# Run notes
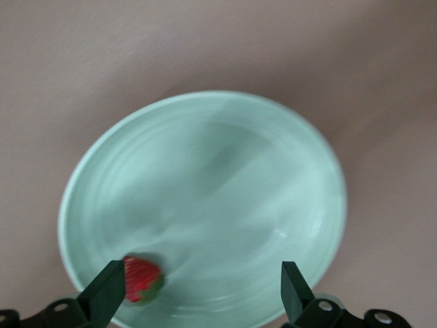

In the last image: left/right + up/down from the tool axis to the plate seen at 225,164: Right: 1.4 cm and up: 6.1 cm
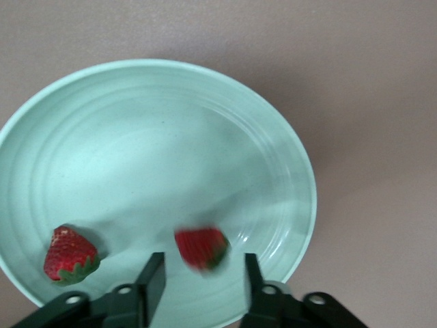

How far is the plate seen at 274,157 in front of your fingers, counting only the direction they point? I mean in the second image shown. Around 1.2 cm
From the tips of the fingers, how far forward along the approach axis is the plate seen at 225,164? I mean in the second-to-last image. Around 3.4 cm
